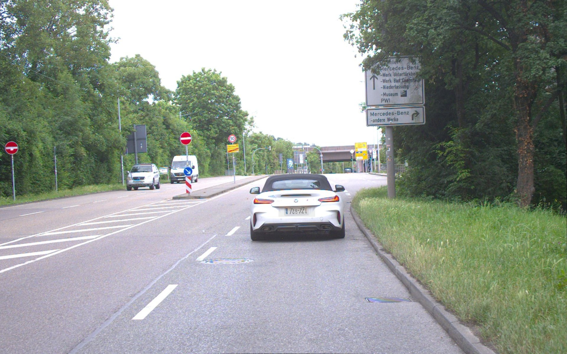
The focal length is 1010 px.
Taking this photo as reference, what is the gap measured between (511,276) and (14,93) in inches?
1895

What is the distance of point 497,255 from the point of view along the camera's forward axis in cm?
1182

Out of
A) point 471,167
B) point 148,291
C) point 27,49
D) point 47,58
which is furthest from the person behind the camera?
point 27,49

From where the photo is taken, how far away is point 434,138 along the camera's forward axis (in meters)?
36.5

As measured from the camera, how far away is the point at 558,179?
4461 cm

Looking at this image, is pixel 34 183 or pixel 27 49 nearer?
pixel 34 183

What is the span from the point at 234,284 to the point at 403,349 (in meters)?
5.10

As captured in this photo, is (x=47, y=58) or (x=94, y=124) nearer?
(x=47, y=58)

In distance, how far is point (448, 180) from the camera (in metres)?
33.5

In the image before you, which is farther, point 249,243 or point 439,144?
point 439,144

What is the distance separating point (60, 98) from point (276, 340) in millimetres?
54675

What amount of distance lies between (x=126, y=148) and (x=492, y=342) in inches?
2590

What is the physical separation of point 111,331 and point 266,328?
143cm

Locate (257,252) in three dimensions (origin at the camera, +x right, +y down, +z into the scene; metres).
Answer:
(-0.42, 1.39, 17.81)

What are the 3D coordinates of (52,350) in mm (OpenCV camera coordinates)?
(-1908, 1461, 8412)

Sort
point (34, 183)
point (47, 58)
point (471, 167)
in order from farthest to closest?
point (47, 58)
point (34, 183)
point (471, 167)

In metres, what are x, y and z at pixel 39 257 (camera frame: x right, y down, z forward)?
(-4.19, 1.45, 17.47)

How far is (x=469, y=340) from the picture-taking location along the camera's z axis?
26.5 ft

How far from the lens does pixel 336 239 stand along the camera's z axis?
20.4 m

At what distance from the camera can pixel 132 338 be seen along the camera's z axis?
8950 mm

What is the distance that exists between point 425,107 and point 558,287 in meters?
23.8

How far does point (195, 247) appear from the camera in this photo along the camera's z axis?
19.2 metres

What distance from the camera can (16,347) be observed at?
8.47m
